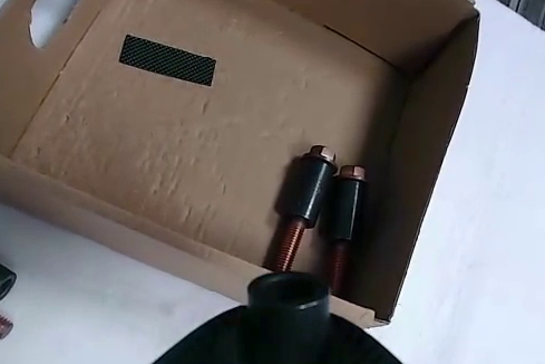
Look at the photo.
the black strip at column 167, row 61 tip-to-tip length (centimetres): 5.0
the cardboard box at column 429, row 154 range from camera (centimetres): 25.3
